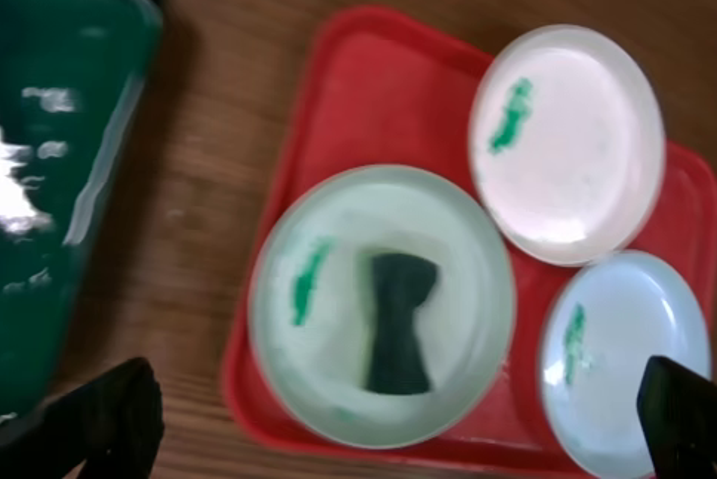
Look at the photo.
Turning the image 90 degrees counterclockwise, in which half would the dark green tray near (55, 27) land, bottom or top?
Bottom

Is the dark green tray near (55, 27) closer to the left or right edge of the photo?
Left

